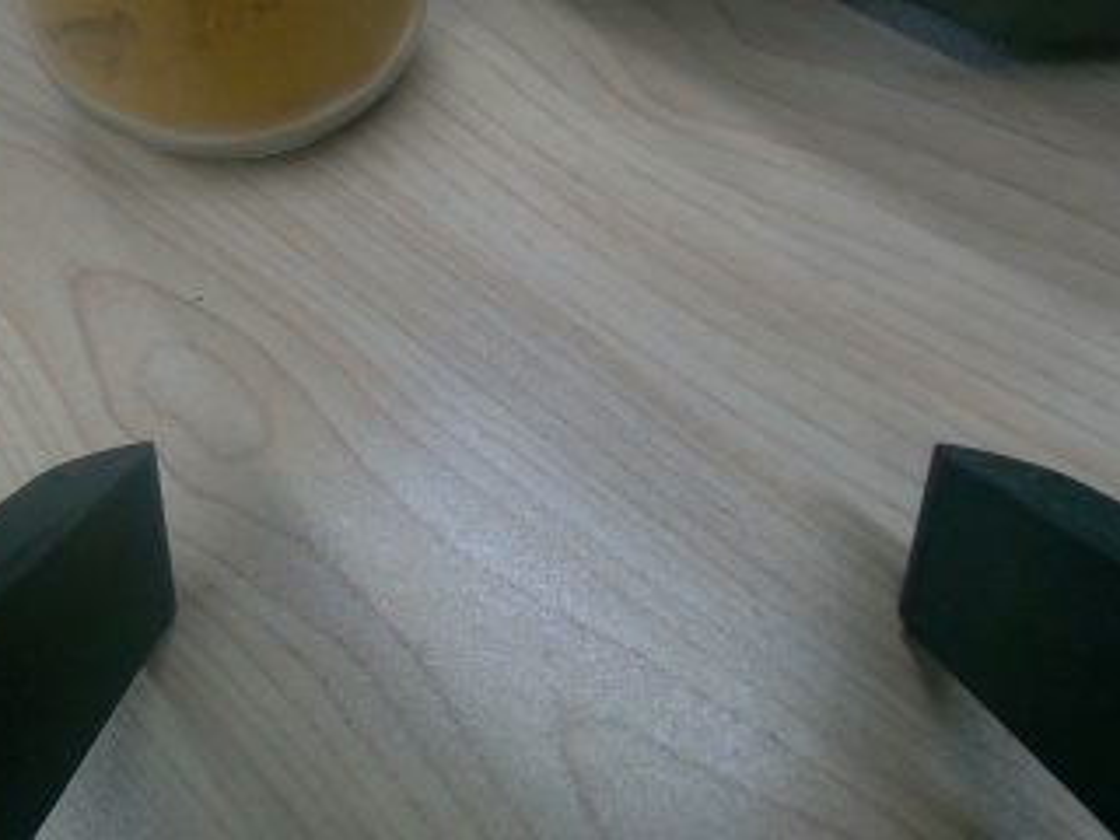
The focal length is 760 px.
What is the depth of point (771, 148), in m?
0.12
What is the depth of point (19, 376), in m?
0.10
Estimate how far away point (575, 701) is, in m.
0.08
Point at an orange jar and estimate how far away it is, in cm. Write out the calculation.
Location: (225, 78)
Opposite edges: (54, 78), (393, 78)
Apparent size = 393 - 54 = 339 px
Actual size ≈ 4.8 cm
Depth = focal length × actual size / apparent size = 760 × 4.8 / 339 = 10.8 cm
